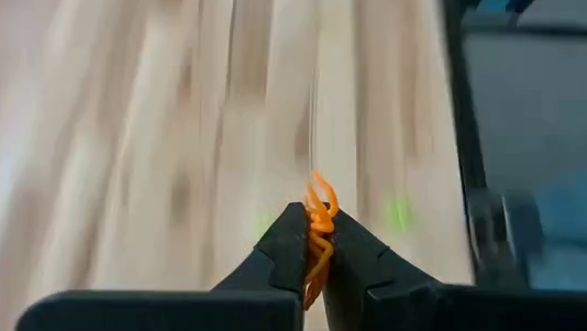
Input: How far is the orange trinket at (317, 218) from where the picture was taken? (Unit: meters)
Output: about 0.093 m
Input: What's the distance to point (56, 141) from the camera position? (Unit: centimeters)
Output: about 32.6 cm
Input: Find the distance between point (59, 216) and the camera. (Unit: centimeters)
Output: about 30.3 cm
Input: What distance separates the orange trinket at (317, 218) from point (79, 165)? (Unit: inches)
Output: about 12.0 in
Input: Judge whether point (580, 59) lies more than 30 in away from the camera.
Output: yes
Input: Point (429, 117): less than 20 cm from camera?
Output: no
